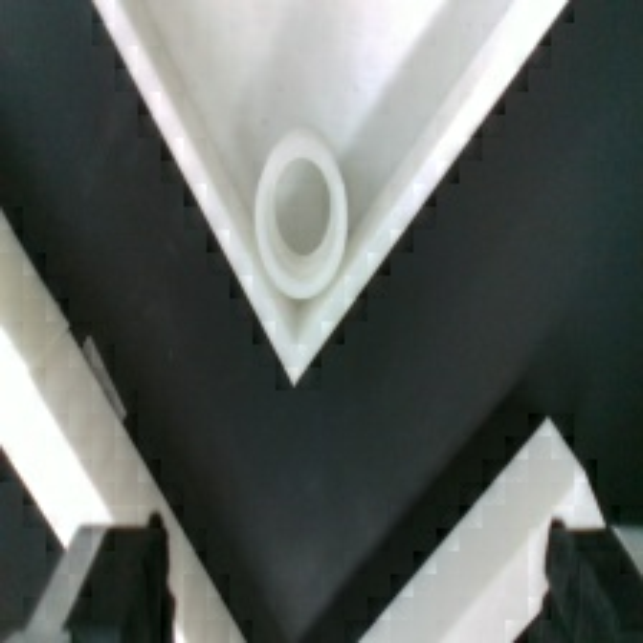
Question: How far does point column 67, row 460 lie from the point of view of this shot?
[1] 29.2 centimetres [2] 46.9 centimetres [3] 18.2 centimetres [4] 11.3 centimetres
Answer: 3

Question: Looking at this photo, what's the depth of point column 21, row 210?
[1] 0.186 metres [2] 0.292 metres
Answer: 1

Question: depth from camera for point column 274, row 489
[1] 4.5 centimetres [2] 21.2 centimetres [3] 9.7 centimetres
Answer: 2

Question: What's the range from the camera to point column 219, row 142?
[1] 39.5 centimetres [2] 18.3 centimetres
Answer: 2

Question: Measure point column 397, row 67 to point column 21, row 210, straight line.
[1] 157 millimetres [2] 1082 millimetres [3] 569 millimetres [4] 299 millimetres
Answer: 1

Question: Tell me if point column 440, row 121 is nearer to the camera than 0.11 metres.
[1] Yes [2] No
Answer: 2

